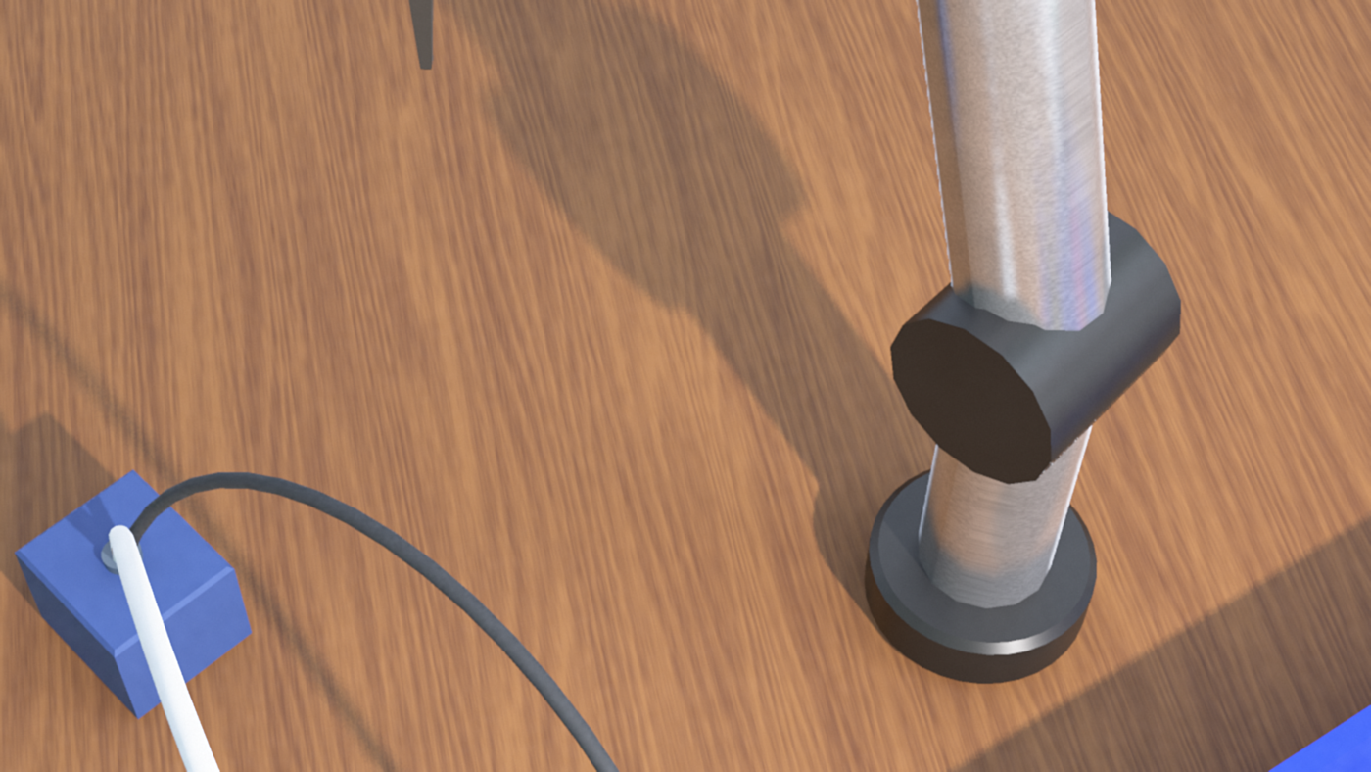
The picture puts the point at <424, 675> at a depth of 998 mm.
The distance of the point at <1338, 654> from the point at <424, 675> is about 431 mm.
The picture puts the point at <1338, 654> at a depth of 1015 mm.
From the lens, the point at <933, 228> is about 1170 mm away.
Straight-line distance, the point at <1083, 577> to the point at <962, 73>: 322 mm.
